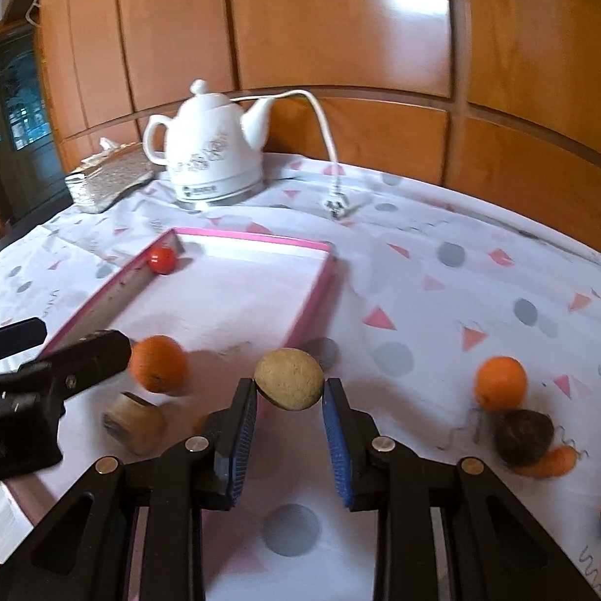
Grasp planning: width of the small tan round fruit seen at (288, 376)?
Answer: roughly 2.8 cm
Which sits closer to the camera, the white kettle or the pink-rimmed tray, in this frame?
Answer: the pink-rimmed tray
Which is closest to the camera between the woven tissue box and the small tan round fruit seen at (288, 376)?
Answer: the small tan round fruit
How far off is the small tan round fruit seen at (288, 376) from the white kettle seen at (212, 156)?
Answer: roughly 36.4 cm
